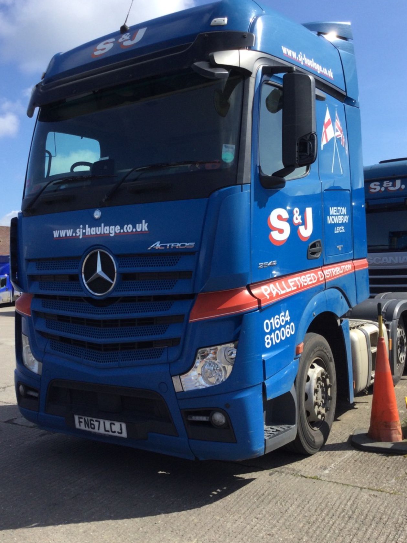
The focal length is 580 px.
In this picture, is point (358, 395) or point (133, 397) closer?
point (133, 397)

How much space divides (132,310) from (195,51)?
1810 mm

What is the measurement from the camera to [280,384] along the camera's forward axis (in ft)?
13.0

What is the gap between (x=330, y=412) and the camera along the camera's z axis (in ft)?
16.3

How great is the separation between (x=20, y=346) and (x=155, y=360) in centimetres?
151

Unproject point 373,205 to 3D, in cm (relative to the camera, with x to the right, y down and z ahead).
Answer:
(275, -107, 933)

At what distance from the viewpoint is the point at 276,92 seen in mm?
4171

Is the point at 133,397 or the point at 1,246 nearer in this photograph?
the point at 133,397

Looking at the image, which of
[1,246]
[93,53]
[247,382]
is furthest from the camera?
[1,246]

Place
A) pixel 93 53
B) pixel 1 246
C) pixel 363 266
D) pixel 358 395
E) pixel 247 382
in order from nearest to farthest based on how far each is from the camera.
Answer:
pixel 247 382 < pixel 93 53 < pixel 363 266 < pixel 358 395 < pixel 1 246

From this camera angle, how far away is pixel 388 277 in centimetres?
901

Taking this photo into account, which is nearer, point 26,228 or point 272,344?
point 272,344

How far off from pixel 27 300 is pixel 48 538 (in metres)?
1.90

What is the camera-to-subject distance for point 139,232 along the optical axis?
394 cm

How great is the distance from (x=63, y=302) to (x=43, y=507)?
1420 millimetres

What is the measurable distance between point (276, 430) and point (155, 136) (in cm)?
222

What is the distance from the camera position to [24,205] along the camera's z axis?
4.73 meters

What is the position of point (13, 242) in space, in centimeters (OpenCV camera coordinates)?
(-161, -25, 489)

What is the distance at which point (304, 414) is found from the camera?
4.50 meters

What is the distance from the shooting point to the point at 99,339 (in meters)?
4.10

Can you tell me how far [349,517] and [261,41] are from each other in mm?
3220

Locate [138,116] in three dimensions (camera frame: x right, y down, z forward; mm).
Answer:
(-475, -1141, 4227)

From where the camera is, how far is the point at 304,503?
12.7 ft
